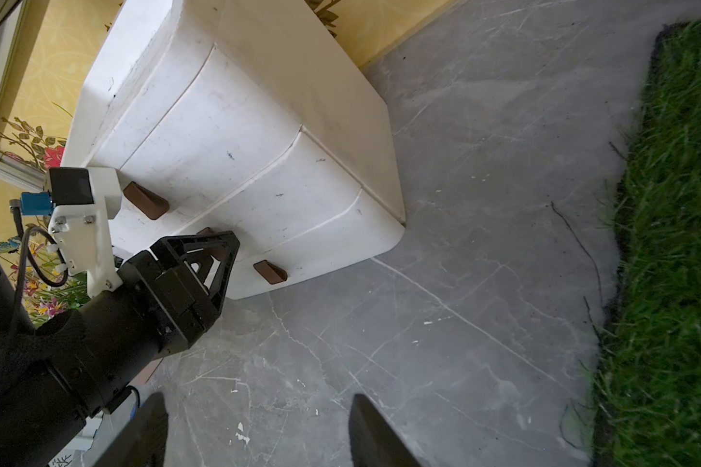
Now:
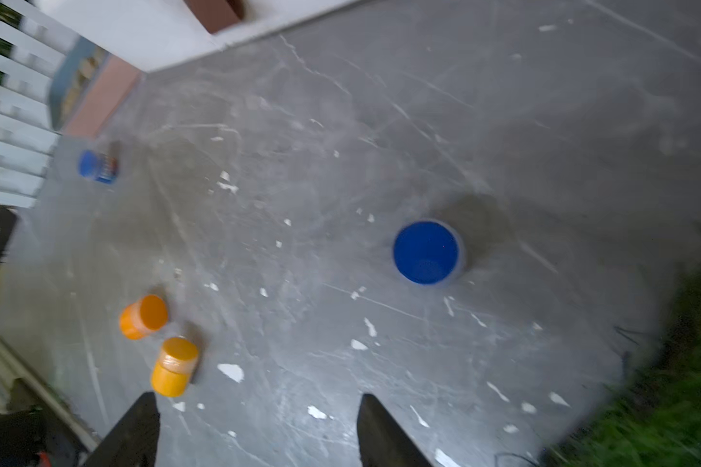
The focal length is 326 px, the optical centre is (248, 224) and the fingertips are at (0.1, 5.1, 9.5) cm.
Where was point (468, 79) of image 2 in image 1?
[391, 356]
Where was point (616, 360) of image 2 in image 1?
out of view
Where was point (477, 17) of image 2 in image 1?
[387, 311]
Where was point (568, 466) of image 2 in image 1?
out of view
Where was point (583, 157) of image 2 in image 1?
[474, 427]
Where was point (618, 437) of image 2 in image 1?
out of view
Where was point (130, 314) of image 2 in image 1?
out of view
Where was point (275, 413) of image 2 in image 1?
out of view
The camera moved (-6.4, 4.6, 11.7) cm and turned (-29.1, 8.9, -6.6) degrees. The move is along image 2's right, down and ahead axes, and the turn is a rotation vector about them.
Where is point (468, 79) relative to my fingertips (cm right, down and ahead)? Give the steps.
Match in image 1: (391, 356)
Lens distortion: small
With the camera's turn undone = (391, 356) rotated by (29.1, -8.9, 6.6) degrees = (320, 192)
Shift in x = 320 - 468 = -148 px
Pixels from centre = 320 - 248 = 72 px
Depth = (focal length × move right - pixels from centre × move ahead) / shift = (326 × (-6.4) - 72 × 11.7) / (-148) = (-2086.4 - 842.4) / (-148) = -2928.8 / (-148) = 19.8 cm
Right of the camera ≈ 13.3 cm
Down from the camera ≈ -8.2 cm
From the fingertips = (right, down, depth) - fingertips = (13.3, -8.2, 19.8) - (0.1, 5.1, 9.5) = (13.2, -13.3, 10.3) cm
Is that point where the fingertips would close? no
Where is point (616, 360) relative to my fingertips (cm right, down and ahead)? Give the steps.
Match in image 1: out of view, so can't triangulate
Depth by eye ≈ 14.8 cm
Right of the camera ≈ 16.8 cm
Down from the camera ≈ 5.8 cm
From the fingertips = (right, down, depth) - fingertips = (16.8, 5.8, 14.8) - (0.1, 5.1, 9.5) = (16.7, 0.7, 5.3) cm
Is that point where the fingertips would close? no
